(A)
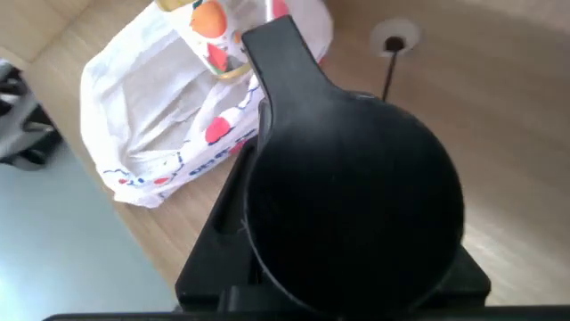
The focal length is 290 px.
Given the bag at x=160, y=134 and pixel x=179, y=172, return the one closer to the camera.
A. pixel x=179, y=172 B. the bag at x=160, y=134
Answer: A. pixel x=179, y=172
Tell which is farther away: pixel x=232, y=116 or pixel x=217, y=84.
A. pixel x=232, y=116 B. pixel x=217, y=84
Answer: B. pixel x=217, y=84
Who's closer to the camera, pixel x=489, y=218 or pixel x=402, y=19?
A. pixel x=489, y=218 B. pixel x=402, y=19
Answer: A. pixel x=489, y=218
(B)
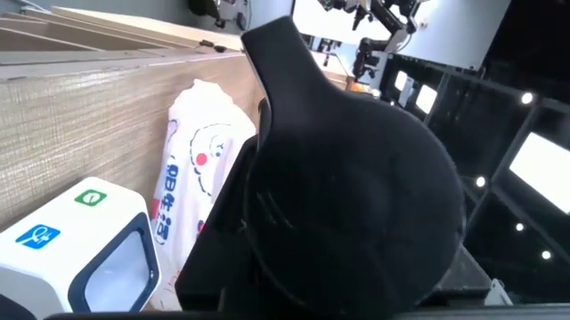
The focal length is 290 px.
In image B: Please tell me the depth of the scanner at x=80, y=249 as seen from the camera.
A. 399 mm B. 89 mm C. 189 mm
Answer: C. 189 mm
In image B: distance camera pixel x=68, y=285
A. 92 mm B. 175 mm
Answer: B. 175 mm
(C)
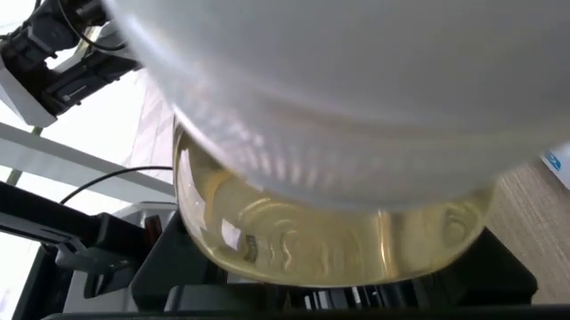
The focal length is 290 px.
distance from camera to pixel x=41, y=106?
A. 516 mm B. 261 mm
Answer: A. 516 mm
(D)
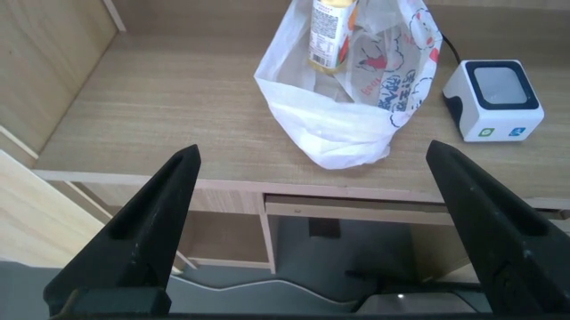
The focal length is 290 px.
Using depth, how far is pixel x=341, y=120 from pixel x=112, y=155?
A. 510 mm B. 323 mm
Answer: B. 323 mm
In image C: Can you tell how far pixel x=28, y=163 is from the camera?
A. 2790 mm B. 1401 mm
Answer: B. 1401 mm
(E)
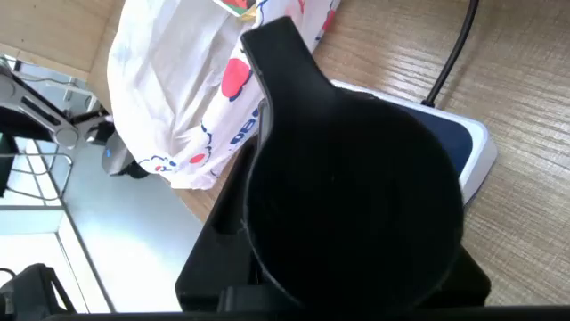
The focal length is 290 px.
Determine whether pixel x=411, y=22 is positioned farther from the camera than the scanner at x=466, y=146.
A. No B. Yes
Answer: B. Yes
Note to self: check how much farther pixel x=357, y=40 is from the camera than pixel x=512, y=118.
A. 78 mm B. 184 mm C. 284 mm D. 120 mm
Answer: A. 78 mm
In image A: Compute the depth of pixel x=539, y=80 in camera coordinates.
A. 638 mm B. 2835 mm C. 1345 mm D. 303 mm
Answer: D. 303 mm
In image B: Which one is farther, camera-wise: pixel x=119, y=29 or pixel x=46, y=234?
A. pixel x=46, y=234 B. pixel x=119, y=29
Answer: B. pixel x=119, y=29
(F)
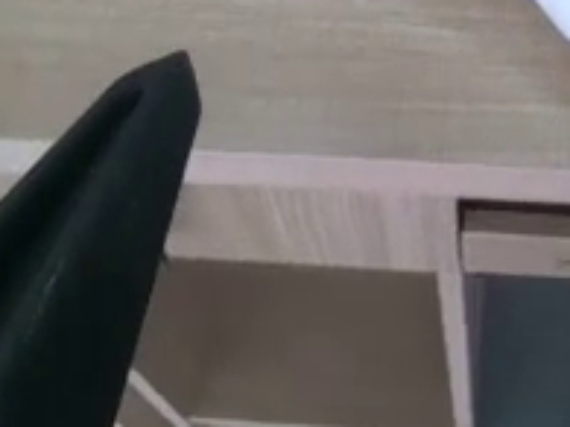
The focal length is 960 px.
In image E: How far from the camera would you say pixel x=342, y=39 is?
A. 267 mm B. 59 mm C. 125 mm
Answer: A. 267 mm
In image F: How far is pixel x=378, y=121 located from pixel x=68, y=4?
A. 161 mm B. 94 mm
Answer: A. 161 mm
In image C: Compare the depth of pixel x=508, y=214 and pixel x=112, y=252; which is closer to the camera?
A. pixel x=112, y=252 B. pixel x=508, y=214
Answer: B. pixel x=508, y=214
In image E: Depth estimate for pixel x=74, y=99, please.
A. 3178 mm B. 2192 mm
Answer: B. 2192 mm
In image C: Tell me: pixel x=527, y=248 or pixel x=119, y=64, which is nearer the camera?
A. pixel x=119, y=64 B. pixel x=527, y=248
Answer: B. pixel x=527, y=248
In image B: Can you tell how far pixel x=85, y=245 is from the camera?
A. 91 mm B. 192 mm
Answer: B. 192 mm
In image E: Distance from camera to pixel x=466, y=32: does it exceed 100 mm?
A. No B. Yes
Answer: B. Yes
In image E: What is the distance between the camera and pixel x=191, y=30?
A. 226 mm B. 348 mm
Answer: B. 348 mm
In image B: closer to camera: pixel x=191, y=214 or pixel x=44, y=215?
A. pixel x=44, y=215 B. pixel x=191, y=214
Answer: A. pixel x=44, y=215
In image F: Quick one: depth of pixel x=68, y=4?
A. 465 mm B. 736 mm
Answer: A. 465 mm
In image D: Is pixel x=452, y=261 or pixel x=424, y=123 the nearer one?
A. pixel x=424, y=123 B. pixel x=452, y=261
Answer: A. pixel x=424, y=123
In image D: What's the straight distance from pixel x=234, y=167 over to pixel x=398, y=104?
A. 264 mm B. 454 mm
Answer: A. 264 mm
